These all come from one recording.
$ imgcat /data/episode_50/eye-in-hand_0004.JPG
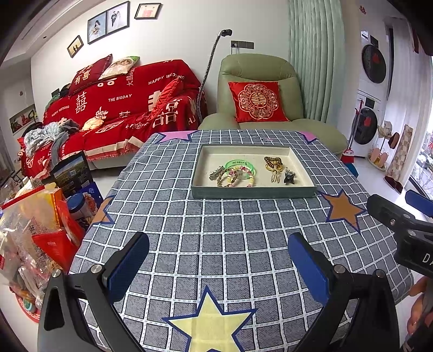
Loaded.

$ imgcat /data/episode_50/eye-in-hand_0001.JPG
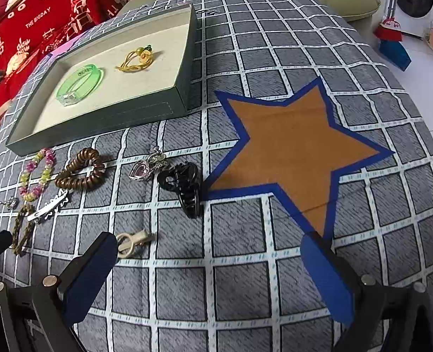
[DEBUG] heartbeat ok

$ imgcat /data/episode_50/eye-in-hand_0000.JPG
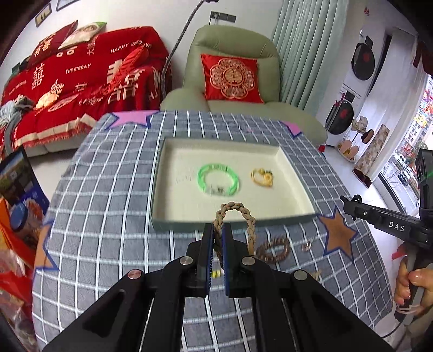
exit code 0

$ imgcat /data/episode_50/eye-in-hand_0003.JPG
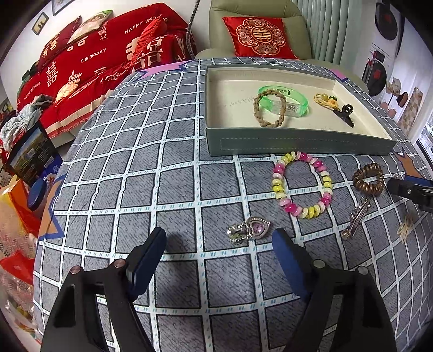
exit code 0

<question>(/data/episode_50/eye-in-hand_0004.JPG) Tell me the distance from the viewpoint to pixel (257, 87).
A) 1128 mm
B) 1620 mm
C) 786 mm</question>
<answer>A</answer>
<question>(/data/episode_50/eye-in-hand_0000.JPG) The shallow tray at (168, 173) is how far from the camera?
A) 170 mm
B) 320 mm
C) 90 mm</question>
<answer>B</answer>
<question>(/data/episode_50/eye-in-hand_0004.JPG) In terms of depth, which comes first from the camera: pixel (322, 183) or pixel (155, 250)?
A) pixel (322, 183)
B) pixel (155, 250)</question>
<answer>B</answer>
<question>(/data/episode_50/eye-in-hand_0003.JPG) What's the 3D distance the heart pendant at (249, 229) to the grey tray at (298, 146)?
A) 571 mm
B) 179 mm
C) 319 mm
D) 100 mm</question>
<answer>D</answer>
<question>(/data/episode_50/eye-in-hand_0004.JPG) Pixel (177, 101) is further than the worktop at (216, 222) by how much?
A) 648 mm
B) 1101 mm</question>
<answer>A</answer>
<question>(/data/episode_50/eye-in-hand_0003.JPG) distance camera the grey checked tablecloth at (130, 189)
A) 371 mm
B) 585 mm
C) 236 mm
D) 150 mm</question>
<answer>D</answer>
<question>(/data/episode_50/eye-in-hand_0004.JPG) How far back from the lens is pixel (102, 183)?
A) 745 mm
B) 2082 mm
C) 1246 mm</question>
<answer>C</answer>
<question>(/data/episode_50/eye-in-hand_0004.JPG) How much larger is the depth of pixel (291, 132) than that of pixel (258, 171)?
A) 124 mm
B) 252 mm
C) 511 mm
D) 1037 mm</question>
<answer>B</answer>
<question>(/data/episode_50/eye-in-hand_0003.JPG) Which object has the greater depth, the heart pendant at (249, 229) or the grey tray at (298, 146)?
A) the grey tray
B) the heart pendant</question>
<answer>A</answer>
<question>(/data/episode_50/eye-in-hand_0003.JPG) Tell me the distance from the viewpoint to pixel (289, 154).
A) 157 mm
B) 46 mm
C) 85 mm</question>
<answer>A</answer>
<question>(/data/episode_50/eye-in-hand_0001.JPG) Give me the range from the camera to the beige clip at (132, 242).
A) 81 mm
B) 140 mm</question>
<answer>B</answer>
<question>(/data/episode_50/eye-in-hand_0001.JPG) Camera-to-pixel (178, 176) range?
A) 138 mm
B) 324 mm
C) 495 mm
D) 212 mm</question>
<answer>A</answer>
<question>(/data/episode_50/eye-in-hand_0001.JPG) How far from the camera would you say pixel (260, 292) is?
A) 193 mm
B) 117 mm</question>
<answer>B</answer>
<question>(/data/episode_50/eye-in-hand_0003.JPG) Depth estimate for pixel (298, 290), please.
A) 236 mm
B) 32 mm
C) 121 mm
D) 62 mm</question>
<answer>D</answer>
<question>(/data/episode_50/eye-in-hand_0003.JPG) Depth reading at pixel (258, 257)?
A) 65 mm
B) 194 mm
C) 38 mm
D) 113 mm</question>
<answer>D</answer>
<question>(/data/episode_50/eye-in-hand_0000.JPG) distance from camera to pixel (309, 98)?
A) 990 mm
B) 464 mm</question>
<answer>A</answer>
